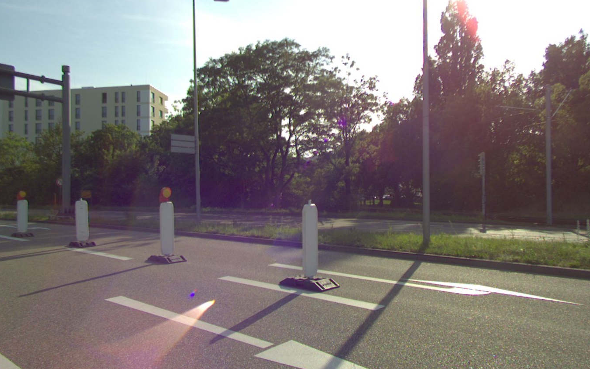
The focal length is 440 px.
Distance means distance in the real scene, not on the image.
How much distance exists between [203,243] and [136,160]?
32.2 m

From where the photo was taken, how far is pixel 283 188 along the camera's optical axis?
35.0 m

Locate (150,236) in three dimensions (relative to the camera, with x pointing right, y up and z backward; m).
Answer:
(-4.61, -1.61, -13.87)

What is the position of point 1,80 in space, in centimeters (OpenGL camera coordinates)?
(-1276, 440, -1863)

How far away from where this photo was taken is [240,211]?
33.8 meters

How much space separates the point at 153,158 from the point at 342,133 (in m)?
21.2

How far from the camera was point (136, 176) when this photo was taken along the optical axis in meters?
41.7

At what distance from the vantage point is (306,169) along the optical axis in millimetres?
30430

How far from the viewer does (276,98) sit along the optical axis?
2949 centimetres

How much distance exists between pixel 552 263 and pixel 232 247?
6863 millimetres

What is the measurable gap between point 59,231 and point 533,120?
32197 millimetres

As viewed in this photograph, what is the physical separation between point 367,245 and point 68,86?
17549 mm

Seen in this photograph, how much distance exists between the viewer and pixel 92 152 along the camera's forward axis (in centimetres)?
5159

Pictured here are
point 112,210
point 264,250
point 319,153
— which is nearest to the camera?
point 264,250

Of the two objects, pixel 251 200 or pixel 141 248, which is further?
pixel 251 200

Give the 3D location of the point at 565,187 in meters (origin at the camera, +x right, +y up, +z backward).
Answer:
(18.17, -0.19, -29.97)

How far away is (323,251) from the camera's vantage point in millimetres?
9948

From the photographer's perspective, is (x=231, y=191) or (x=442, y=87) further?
(x=442, y=87)

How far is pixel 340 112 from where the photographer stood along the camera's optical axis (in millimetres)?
28805

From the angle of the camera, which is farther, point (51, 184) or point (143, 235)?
point (51, 184)

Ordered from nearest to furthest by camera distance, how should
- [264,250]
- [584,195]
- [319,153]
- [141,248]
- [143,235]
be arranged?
1. [264,250]
2. [141,248]
3. [143,235]
4. [584,195]
5. [319,153]

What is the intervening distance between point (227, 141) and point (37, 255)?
2114cm

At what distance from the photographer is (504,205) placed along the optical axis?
32.0 metres
